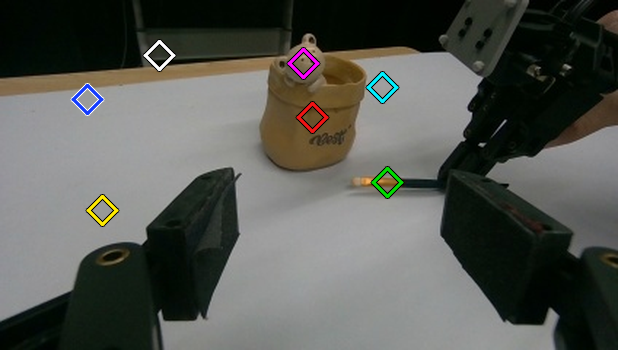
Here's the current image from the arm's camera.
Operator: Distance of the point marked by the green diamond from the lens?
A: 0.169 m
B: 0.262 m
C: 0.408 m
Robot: B: 0.262 m
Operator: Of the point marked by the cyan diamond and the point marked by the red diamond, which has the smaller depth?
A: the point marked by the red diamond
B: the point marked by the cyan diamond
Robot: A: the point marked by the red diamond
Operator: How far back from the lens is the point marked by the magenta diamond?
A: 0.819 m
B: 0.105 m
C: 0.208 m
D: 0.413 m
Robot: C: 0.208 m
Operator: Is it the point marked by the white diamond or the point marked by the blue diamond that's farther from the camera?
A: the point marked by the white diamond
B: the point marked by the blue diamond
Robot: A: the point marked by the white diamond
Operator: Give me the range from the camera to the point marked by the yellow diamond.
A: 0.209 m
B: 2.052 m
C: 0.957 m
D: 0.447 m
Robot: A: 0.209 m
